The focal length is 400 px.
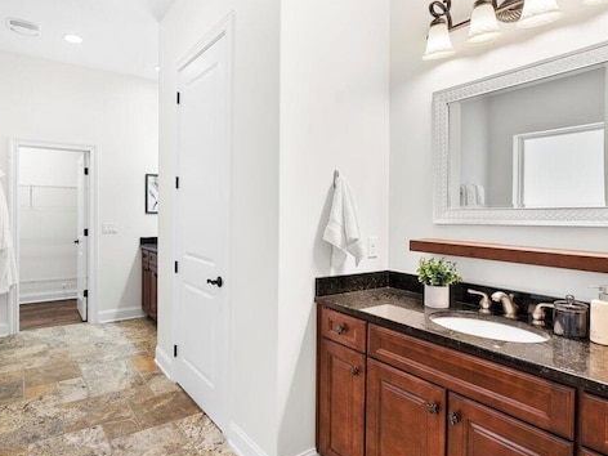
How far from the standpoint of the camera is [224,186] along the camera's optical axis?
2.35 m

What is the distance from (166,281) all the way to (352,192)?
6.05 feet

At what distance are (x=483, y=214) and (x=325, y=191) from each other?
76 centimetres

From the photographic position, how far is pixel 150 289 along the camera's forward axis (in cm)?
451

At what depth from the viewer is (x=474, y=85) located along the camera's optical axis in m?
2.00

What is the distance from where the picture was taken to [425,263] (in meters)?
2.06

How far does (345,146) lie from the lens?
2.16 metres

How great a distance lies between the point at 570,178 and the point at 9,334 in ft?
16.3

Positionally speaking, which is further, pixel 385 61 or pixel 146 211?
pixel 146 211

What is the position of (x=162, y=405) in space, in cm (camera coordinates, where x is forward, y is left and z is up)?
(272, 99, -123)

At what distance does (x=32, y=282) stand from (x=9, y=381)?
3147 millimetres

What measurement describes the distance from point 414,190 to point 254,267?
39.1 inches

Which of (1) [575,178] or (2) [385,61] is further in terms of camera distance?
(2) [385,61]

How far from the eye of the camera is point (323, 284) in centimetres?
209

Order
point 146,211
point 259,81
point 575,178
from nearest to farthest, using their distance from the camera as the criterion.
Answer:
point 575,178
point 259,81
point 146,211

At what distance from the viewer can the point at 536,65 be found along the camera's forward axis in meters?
1.78

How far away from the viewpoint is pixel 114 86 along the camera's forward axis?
15.1 ft

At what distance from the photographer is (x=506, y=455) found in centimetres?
135

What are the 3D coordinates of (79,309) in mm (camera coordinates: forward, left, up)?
(5038, 2983, -1082)

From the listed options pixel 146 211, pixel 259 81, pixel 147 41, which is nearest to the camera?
pixel 259 81

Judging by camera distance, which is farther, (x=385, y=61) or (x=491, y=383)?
(x=385, y=61)

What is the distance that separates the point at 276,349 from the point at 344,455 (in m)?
0.58

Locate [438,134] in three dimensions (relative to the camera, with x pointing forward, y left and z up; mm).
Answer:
(2149, -700, 495)
